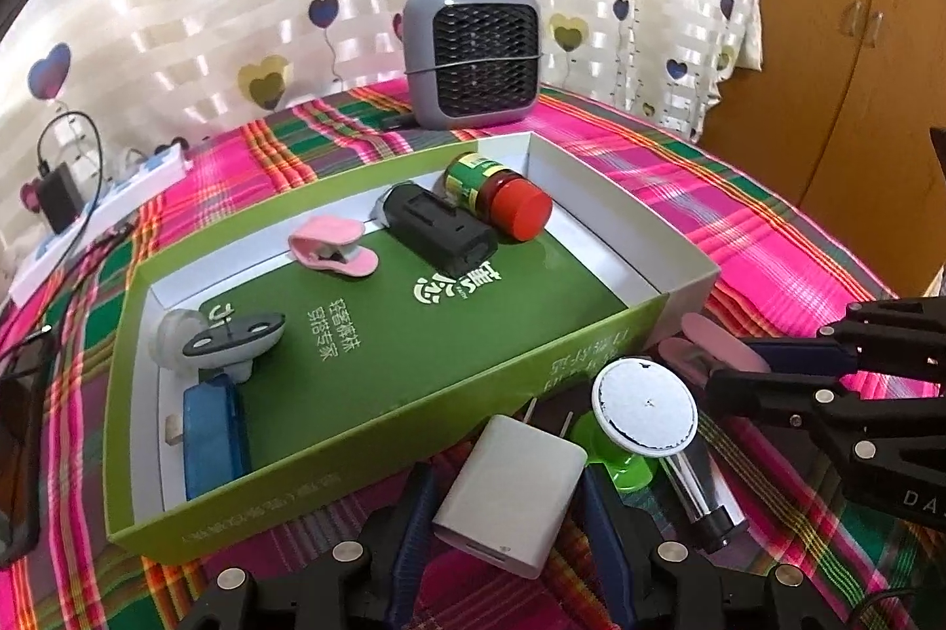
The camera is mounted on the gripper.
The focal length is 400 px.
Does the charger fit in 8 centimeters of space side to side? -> Yep
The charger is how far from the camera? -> 10.4 centimeters
